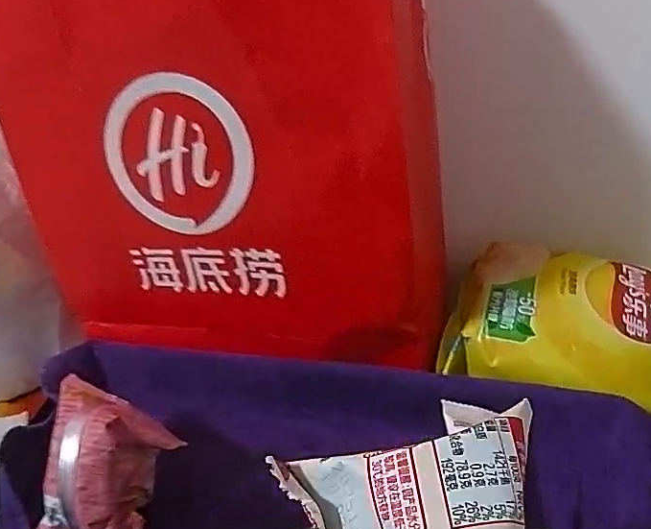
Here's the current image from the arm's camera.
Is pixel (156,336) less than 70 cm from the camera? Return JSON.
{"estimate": true}
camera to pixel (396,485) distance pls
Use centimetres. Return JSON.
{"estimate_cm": 10.6}
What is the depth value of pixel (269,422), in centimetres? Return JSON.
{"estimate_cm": 31.7}
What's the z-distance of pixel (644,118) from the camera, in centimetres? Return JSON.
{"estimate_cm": 31.1}
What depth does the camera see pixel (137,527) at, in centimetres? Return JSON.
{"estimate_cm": 24.7}
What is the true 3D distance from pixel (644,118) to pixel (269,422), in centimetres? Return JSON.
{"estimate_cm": 28.2}
